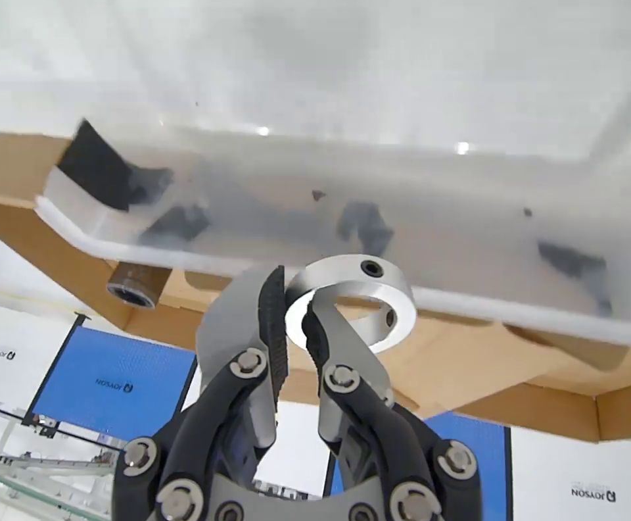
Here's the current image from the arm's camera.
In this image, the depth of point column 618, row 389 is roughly 0.396 m.
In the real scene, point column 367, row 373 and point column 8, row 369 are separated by 3.766 m, point to point.
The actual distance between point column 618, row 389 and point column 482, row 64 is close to 0.478 m.
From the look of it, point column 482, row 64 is 0.152 m from the camera.
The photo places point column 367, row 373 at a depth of 0.090 m.
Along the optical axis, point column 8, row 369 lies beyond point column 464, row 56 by 2.285 m.
